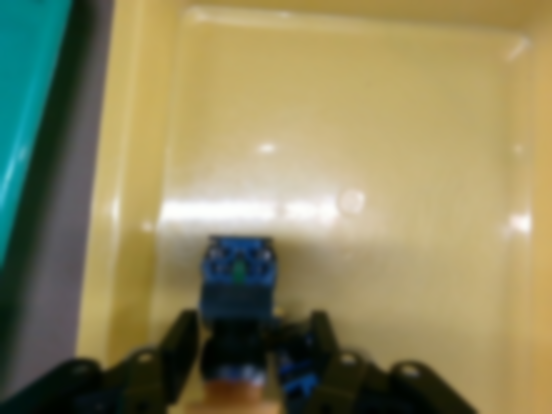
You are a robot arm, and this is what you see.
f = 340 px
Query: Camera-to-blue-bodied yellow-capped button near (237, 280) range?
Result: 5.8 in
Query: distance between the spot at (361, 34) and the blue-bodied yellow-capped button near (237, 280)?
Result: 6.5 in
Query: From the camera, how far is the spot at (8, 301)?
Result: 7.0 in
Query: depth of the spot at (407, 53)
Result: 8.0 in
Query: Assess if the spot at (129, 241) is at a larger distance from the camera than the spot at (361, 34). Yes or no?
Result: no
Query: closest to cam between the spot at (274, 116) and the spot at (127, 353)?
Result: the spot at (127, 353)
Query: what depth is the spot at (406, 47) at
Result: 8.0 in
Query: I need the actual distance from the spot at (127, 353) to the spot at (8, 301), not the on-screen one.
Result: 2.9 in
